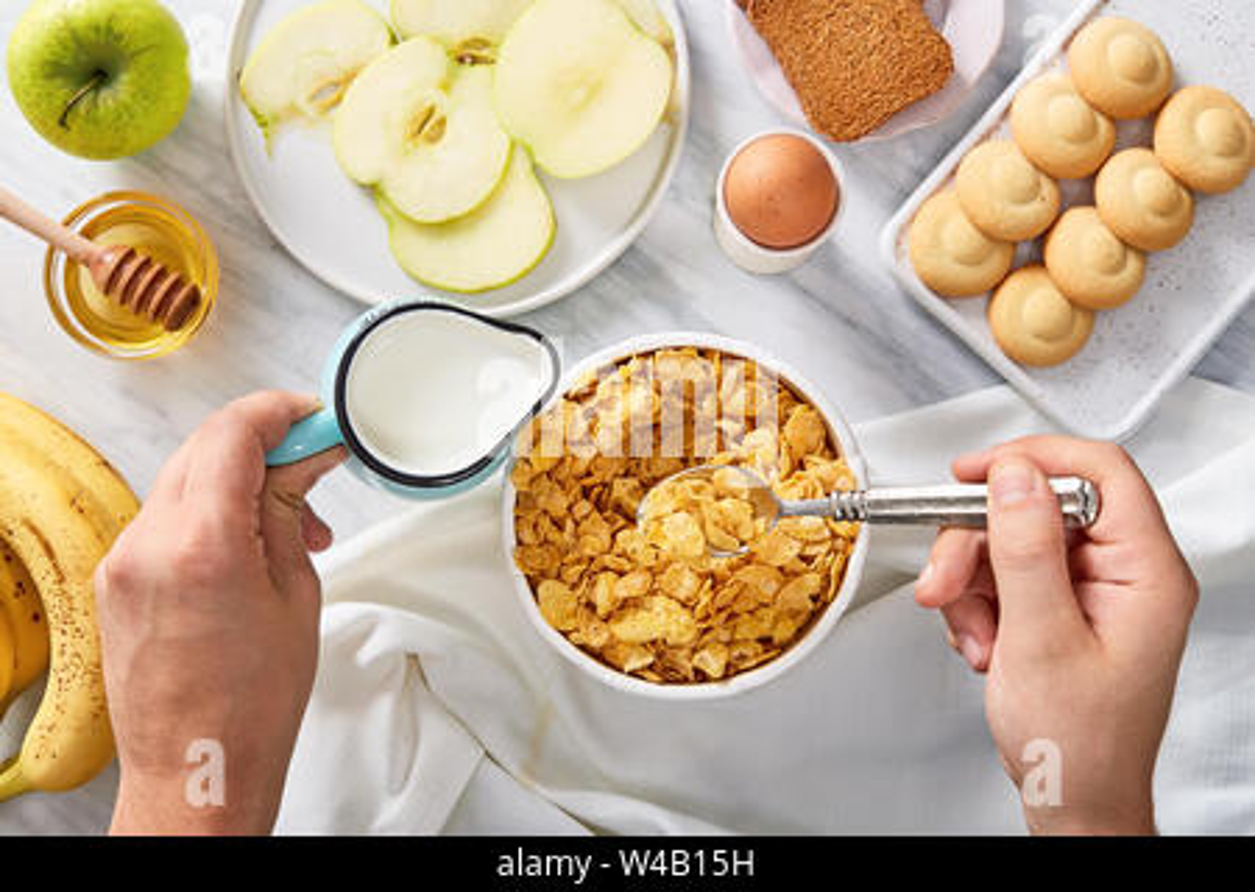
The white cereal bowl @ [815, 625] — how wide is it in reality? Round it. Best guess: 14 cm.
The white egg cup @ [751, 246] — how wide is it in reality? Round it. Best guess: 5 cm.
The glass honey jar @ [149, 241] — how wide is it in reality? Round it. Best guess: 7 cm.
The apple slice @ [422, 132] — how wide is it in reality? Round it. Best guess: 7 cm.
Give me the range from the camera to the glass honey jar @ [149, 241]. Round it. The depth is 74 cm.
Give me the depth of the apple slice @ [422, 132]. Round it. The depth is 72 cm.
